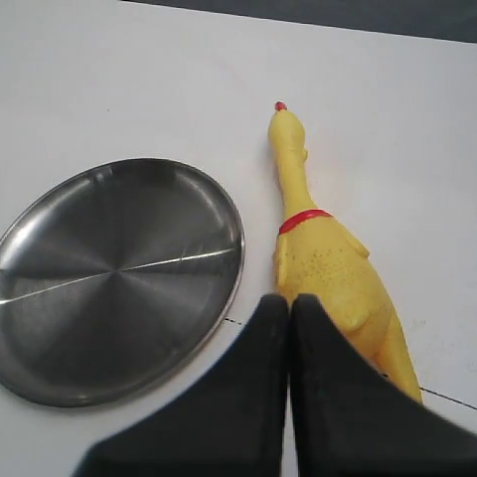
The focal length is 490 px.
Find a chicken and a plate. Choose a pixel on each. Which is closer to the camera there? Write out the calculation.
Chicken: pixel (324, 260), depth ≈ 37.5 cm
Plate: pixel (104, 279), depth ≈ 47.6 cm
Depths: 37.5 < 47.6
Closer to the camera: chicken
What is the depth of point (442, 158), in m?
0.500
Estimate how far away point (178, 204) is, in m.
0.512
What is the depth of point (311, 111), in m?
0.564
